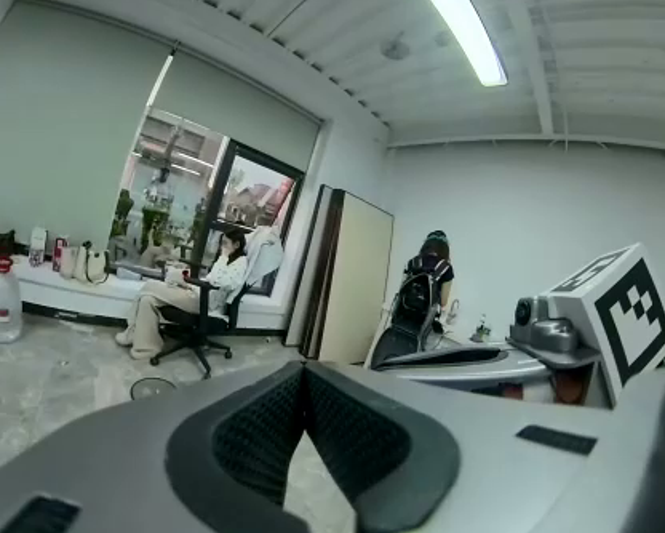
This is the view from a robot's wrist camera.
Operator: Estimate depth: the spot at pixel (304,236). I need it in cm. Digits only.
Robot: 262.7
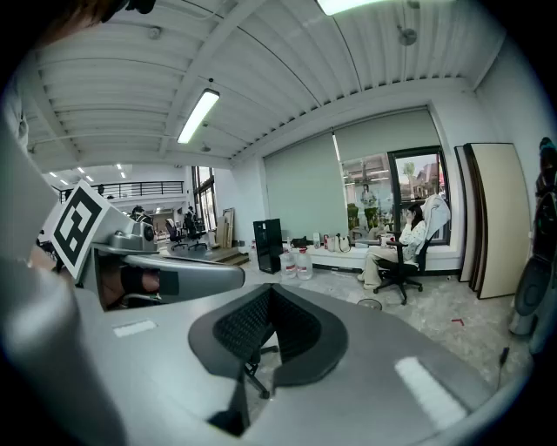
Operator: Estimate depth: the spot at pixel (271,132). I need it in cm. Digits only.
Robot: 251.2
